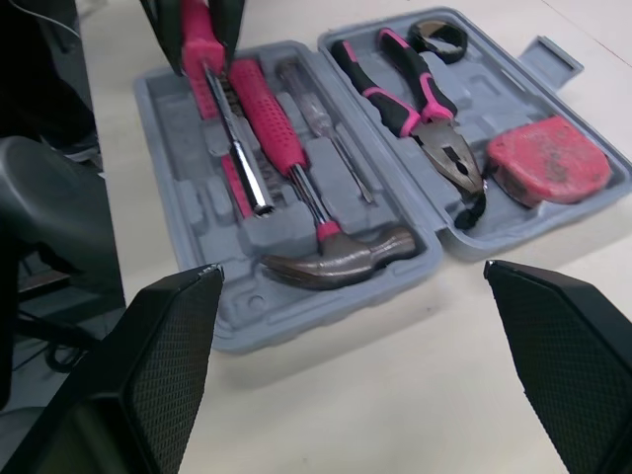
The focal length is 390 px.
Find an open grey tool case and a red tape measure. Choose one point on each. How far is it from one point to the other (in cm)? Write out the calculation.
Open grey tool case: at (297, 315), depth ≈ 17.2 cm
Red tape measure: at (549, 158), depth ≈ 21.9 cm
Gap across the image ≈ 16.1 cm
Depth gap = 21.9 - 17.2 = 4.7 cm
Distance = √(gap across the image² + depth gap²) = √(16.1² + 4.7²) = 16.8 cm
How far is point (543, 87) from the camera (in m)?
0.255
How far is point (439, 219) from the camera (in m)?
0.203
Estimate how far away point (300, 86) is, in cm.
26.5
